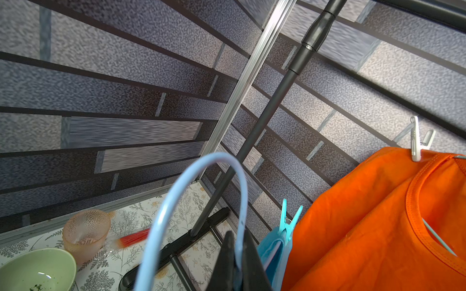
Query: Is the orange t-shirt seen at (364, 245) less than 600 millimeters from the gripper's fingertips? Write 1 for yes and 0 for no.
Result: 1
